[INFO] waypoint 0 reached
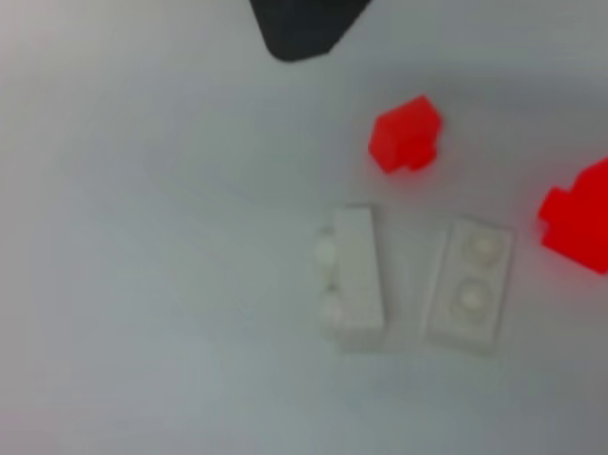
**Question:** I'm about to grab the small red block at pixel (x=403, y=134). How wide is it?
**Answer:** 0.020 metres

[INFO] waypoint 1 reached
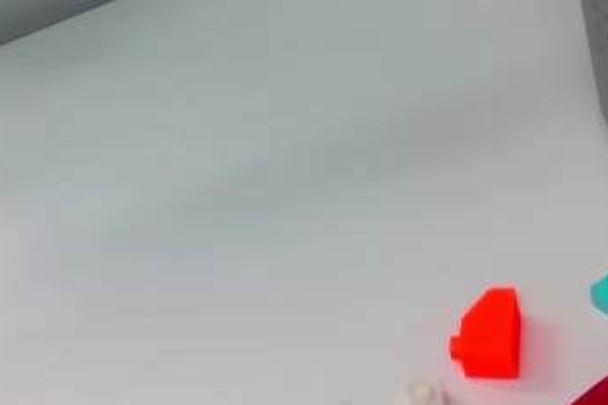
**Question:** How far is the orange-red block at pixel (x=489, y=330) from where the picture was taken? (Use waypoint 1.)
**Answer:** 0.386 metres

